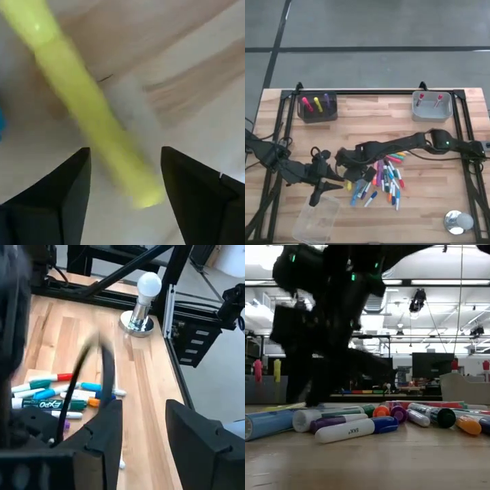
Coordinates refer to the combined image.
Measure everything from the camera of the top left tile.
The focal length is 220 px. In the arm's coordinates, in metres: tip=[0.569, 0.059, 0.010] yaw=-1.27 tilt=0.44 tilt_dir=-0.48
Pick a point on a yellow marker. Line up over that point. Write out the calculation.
Yellow marker: pixel (87, 109)
Spot straight below the gripper: (127, 156)
Gap right in the picture ≈ -0.021 m
Gap up in the picture ≈ 0.023 m
Picture right, in the arm's axes = (cos(yaw), sin(yaw)) = (cos(-1.27), sin(-1.27)) = (0.296, -0.955)
Picture up, in the arm's axes = (-sin(yaw), cos(yaw)) = (0.955, 0.296)
Move = gap right · picture right + gap up · picture up = -0.021 · (0.296, -0.955) + 0.023 · (0.955, 0.296) = (0.016, 0.027) m
New position = tip + move = (0.569, 0.059) + (0.016, 0.027) = (0.585, 0.086) m
Distance to move = √(0.016² + 0.027²) = 0.031 m
Lined up before moving (within 0.02 m)? 0.031 ≥ 0.02, so no
